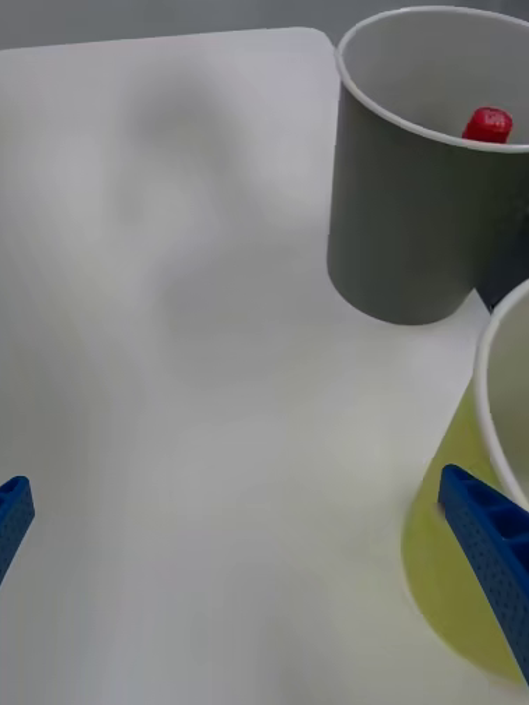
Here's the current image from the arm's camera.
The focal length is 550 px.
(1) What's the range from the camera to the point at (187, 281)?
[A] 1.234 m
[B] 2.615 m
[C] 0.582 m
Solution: C
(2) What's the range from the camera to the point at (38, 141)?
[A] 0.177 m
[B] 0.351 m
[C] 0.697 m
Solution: C
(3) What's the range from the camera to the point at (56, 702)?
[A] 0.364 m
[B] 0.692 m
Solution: A
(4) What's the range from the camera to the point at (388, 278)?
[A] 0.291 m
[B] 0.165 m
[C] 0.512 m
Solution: C
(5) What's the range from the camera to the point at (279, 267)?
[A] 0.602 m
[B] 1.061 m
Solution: A
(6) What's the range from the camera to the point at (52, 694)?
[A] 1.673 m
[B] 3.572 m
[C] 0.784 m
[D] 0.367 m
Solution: D
